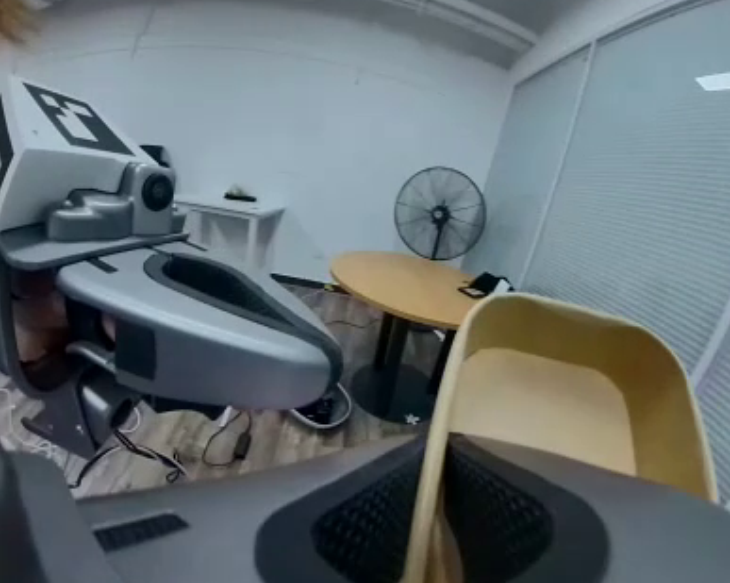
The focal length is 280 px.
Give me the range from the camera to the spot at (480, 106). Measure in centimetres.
221.6
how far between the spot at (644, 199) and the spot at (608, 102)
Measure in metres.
0.611
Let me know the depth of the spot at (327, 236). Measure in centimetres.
276.6
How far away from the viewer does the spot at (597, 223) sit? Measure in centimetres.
92.5
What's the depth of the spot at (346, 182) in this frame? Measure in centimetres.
257.0
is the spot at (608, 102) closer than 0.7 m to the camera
no
